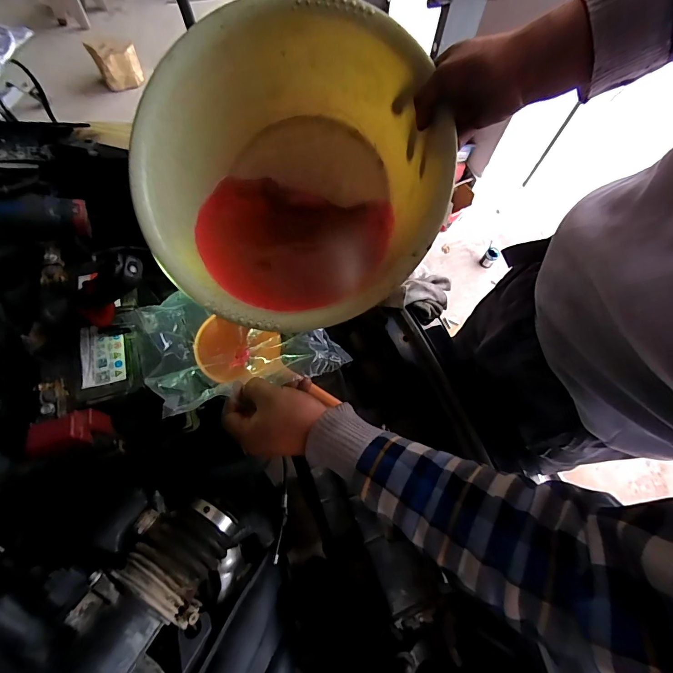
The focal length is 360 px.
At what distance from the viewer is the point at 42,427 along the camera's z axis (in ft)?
1.327

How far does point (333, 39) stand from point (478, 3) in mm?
936

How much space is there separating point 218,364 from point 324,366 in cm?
14.0

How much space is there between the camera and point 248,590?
0.428 m

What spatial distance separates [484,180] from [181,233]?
164.1 centimetres

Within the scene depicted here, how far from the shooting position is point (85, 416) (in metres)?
0.420

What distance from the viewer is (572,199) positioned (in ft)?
5.402

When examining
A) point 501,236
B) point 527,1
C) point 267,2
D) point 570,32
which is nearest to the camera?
point 570,32

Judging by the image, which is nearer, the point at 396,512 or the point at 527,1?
the point at 396,512

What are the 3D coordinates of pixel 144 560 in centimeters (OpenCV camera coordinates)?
(-18.6, 21.7, 34.7)

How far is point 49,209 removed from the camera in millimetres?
502

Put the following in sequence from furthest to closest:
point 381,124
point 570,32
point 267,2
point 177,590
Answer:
point 381,124 > point 267,2 > point 177,590 > point 570,32

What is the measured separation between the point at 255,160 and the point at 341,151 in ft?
0.419

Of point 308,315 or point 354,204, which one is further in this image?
point 354,204

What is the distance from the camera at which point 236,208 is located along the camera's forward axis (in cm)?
52.4

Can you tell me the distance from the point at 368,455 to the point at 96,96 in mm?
2400

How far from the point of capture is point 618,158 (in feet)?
5.173

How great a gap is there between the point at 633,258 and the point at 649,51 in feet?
0.644

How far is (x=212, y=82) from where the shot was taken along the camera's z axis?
0.441 metres

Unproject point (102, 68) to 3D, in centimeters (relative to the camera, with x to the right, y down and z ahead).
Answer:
(-118.6, -135.9, 181.7)

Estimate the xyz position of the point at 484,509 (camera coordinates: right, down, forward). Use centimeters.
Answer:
(11.5, 13.4, 27.7)

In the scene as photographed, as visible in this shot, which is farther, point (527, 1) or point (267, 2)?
point (527, 1)

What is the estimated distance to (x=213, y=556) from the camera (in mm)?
381
